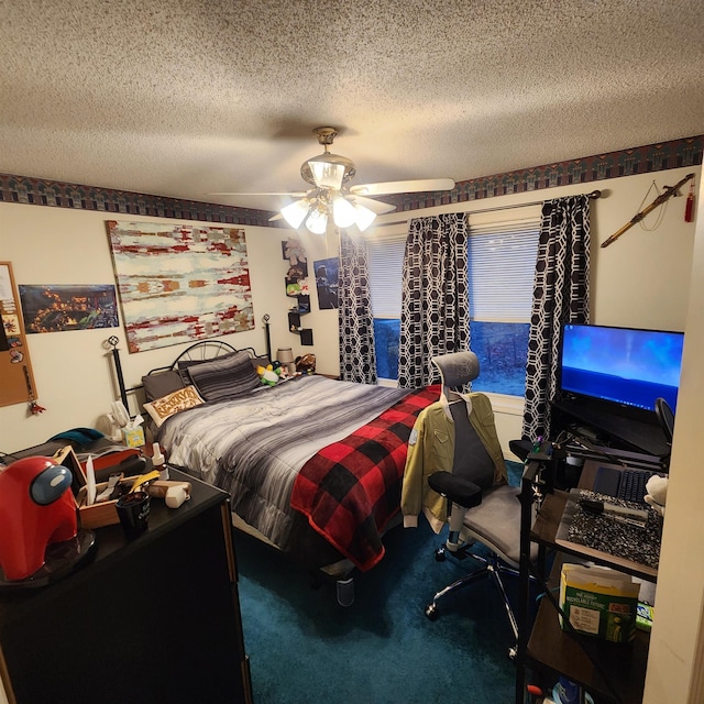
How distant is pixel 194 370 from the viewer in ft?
11.7

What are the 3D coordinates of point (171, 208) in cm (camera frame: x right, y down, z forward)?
(-172, -137, 360)

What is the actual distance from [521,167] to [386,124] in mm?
1597

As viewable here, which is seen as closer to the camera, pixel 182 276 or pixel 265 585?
pixel 265 585

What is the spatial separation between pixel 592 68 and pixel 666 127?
1.15 m

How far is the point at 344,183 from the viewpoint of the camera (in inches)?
90.5

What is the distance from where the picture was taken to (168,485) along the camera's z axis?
122 centimetres

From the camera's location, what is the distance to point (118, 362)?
326 cm

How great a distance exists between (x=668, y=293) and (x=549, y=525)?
8.31 feet

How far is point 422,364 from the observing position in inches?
154

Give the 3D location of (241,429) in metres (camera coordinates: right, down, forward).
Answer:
(-0.79, 0.56, 2.71)

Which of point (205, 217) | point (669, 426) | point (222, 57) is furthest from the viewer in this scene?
point (205, 217)

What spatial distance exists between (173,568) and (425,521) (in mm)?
2036

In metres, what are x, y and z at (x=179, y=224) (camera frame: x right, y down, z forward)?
(-1.66, -1.23, 3.66)

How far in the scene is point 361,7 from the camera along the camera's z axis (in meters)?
1.19

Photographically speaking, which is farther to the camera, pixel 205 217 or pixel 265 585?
pixel 205 217

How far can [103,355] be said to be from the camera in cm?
323

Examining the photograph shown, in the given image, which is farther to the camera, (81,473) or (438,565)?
(438,565)

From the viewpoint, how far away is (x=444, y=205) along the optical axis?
3.64 m

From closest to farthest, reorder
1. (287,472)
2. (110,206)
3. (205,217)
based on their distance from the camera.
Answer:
(287,472) < (110,206) < (205,217)

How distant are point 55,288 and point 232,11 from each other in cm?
264

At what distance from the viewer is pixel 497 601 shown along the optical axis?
6.73 feet

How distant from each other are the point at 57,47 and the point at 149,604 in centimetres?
185
